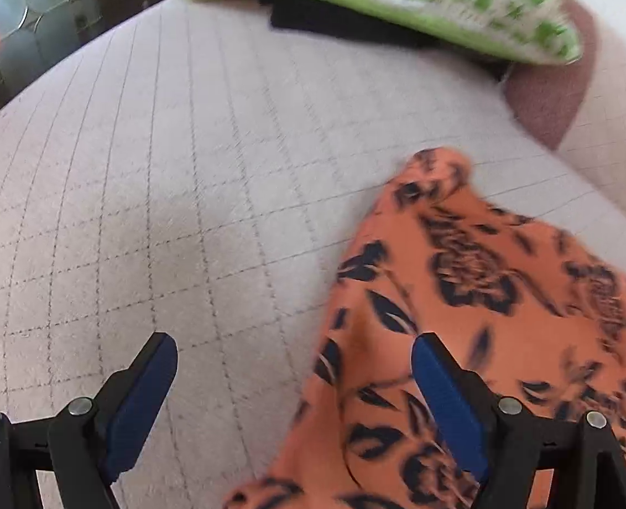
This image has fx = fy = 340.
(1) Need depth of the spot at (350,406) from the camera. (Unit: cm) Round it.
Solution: The depth is 15 cm.
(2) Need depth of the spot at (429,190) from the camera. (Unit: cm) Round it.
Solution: The depth is 22 cm.
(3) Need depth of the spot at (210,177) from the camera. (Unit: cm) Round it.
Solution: The depth is 23 cm.
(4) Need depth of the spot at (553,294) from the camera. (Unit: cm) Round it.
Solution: The depth is 19 cm.
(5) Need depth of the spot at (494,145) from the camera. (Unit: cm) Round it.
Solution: The depth is 32 cm.
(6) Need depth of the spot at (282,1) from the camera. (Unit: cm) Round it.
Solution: The depth is 35 cm.
